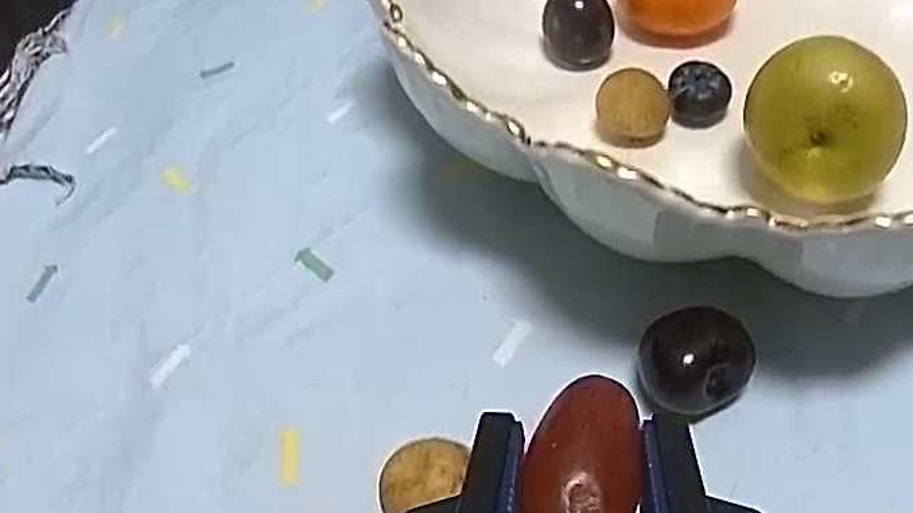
<question>Would the yellow-green fruit seen at (826, 105) be narrow enough to fit between fingers spread 0.8 in apart?</question>
<answer>no</answer>
<question>is the oblong red tomato seen at (586, 445) left or right of the yellow-green fruit seen at (826, 105) in this picture?</question>
<answer>left</answer>
<question>Measured from the oblong red tomato seen at (586, 445), is the yellow-green fruit seen at (826, 105) up or down in the camera frame?</question>
<answer>up</answer>
<question>To be at the oblong red tomato seen at (586, 445), must the yellow-green fruit seen at (826, 105) go farther from the camera or closer to it?</question>
<answer>closer</answer>
